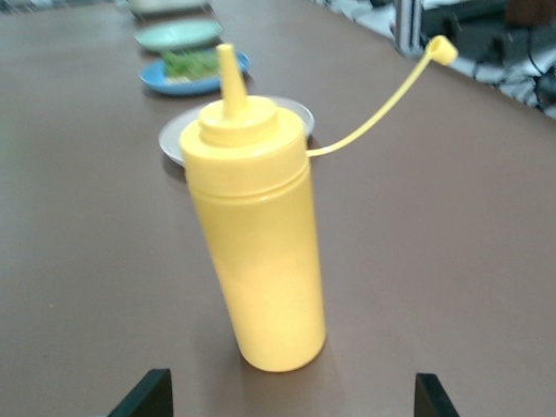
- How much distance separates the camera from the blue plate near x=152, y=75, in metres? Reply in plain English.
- The distance from the camera to the blue plate near x=152, y=75 is 0.752m.
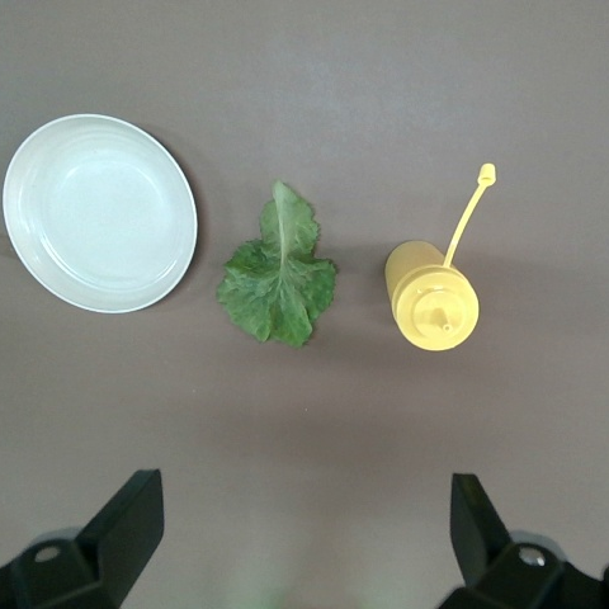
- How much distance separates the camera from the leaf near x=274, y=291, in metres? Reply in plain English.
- The distance from the camera to the leaf near x=274, y=291 is 0.518m.
